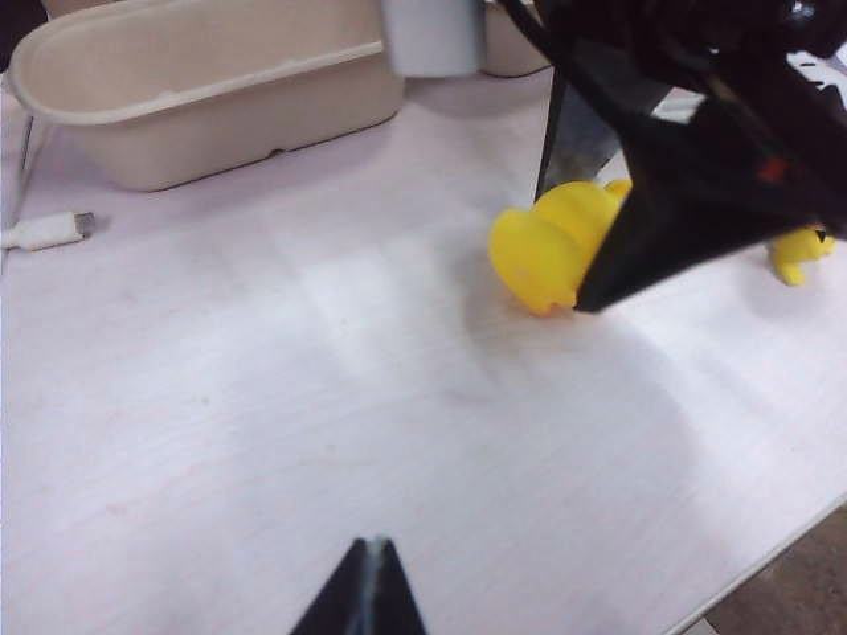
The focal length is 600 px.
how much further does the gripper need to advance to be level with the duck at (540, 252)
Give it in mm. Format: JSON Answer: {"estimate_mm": 122}
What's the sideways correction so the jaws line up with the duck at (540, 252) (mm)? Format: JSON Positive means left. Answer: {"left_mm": -43}
